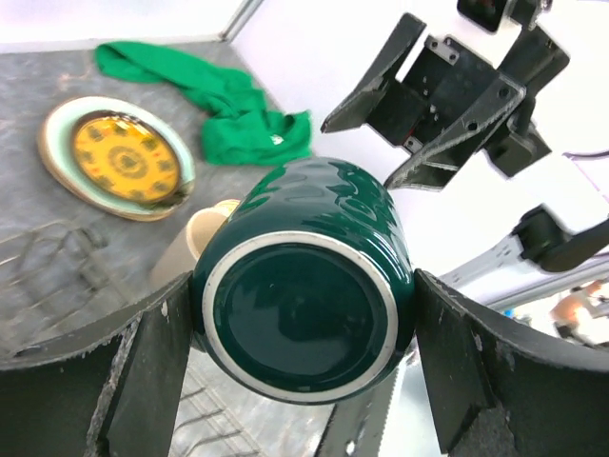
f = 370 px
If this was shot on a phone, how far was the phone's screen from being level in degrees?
55 degrees
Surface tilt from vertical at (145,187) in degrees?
84 degrees
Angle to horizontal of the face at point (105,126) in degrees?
15 degrees
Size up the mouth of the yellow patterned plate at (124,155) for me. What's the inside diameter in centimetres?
13.3 centimetres
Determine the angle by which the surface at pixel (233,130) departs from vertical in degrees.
79 degrees
